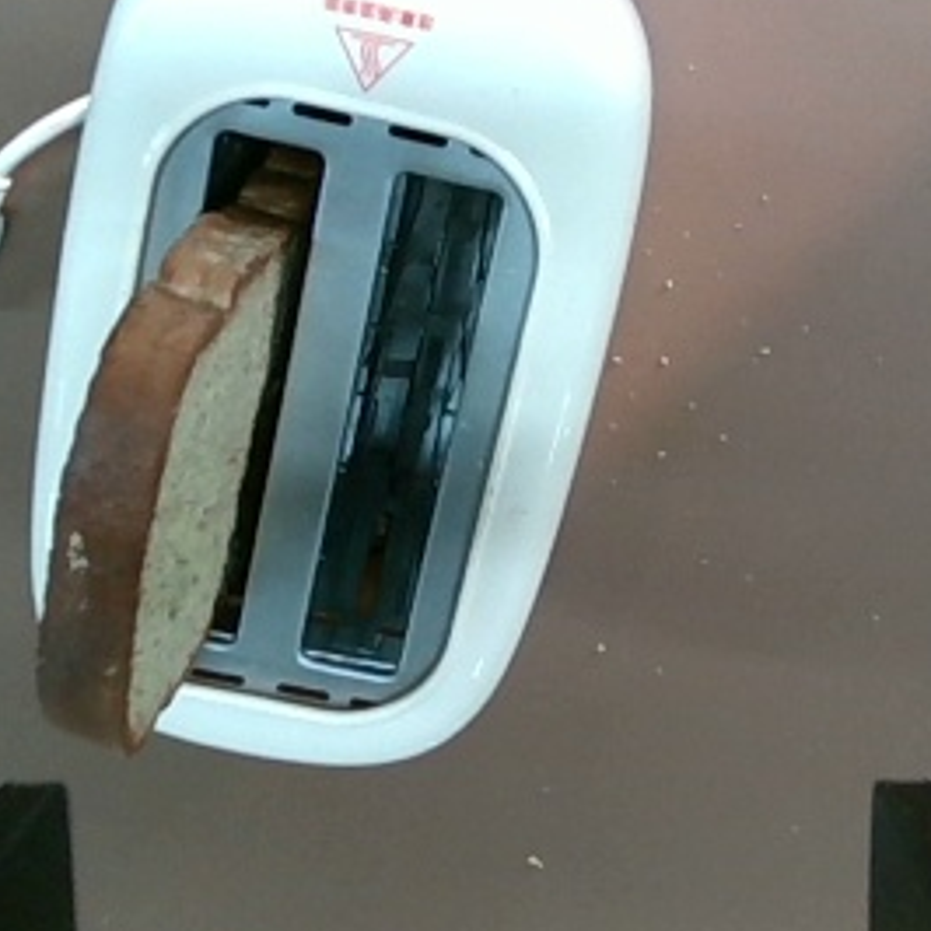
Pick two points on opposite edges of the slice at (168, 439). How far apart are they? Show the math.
True size ≈ 11.1 cm
Endpoints: (111, 744), (211, 214)
Apparent size = √((211 - 111)² + (744 - 214)²) = 539 px
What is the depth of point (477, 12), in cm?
29.4
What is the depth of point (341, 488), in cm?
33.4
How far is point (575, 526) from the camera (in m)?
0.508
